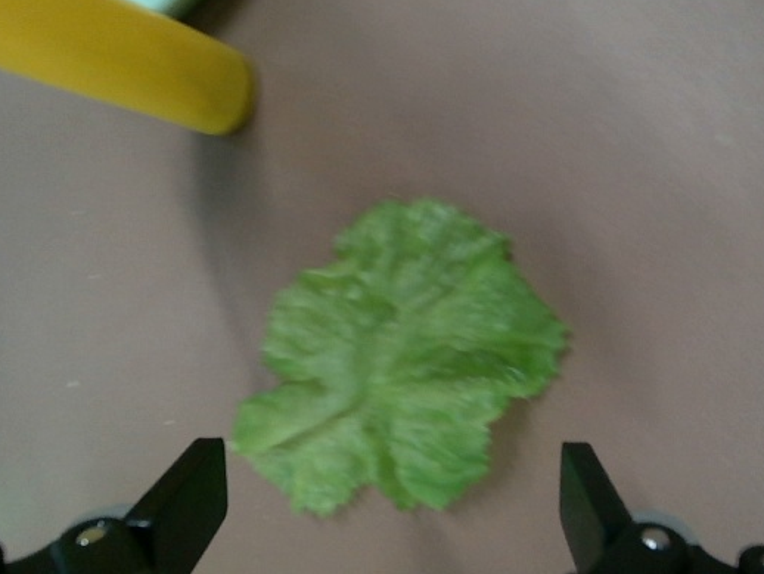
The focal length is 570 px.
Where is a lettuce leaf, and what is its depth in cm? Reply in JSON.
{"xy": [403, 362], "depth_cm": 22.6}
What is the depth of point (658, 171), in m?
0.199
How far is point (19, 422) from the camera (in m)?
0.367
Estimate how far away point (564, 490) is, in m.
0.142
